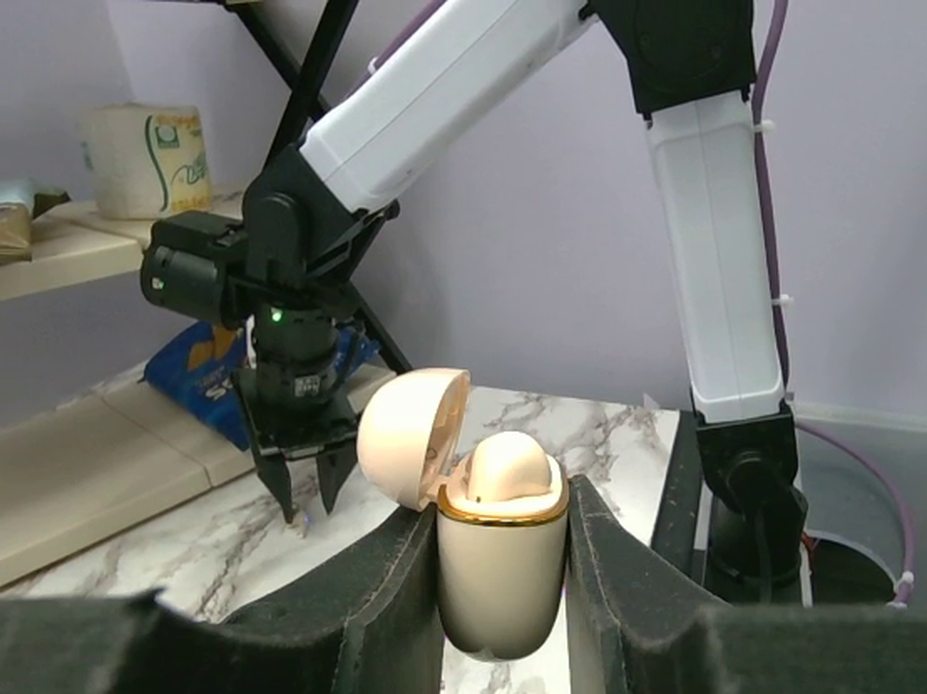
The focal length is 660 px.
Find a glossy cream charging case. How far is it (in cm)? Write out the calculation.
Pixel: (501, 500)
Endpoints: (412, 373), (548, 634)
Size in the image = √((548 - 412)² + (634 - 373)²) = 294 px
True size ≈ 5.1 cm
Depth = focal length · true size / size in the image = 660 · 5.1 / 294 = 11.4 cm
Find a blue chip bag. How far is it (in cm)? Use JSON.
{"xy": [191, 368], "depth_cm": 73.3}
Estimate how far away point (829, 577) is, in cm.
8.7
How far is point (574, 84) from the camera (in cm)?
66.2
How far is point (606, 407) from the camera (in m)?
0.74
